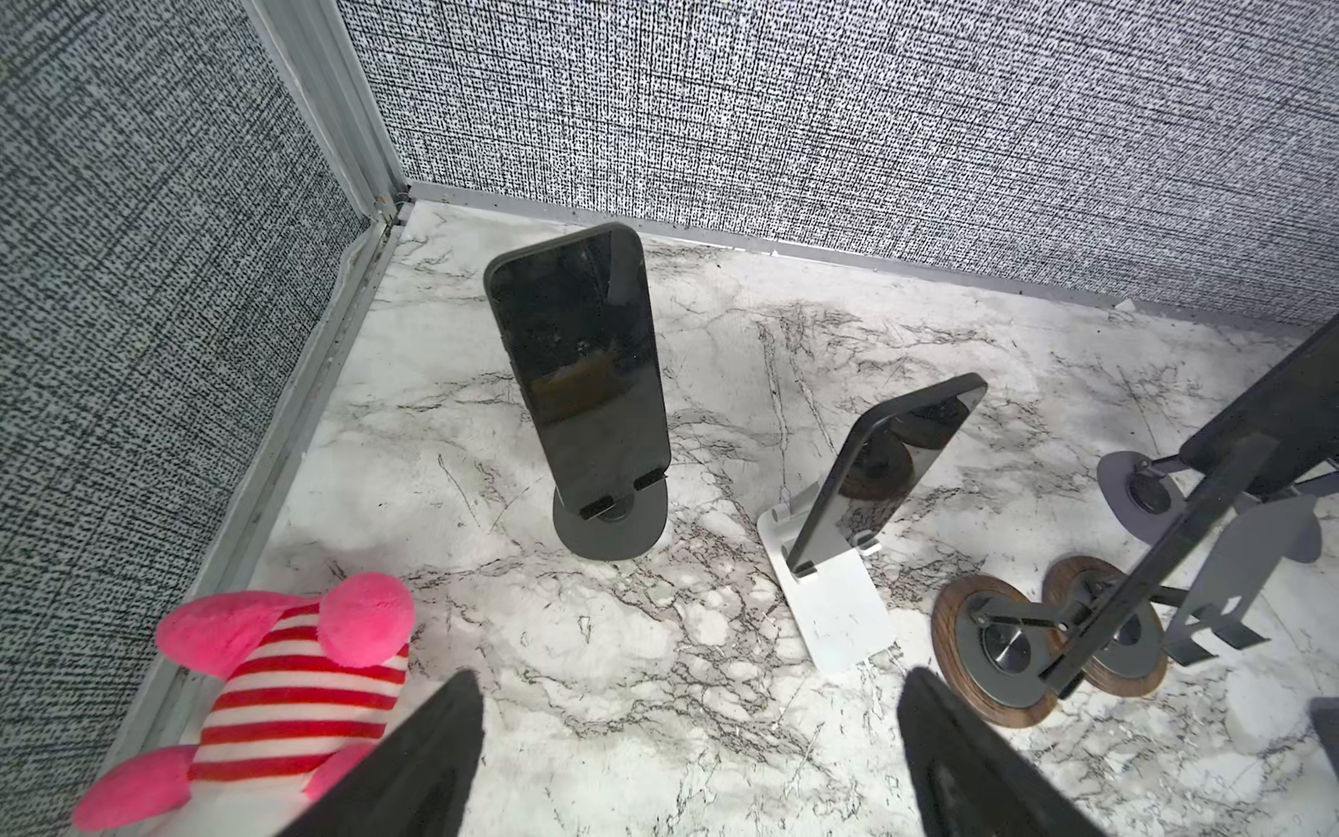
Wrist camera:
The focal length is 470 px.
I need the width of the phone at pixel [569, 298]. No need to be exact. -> 7 cm
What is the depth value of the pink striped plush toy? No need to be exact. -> 22 cm
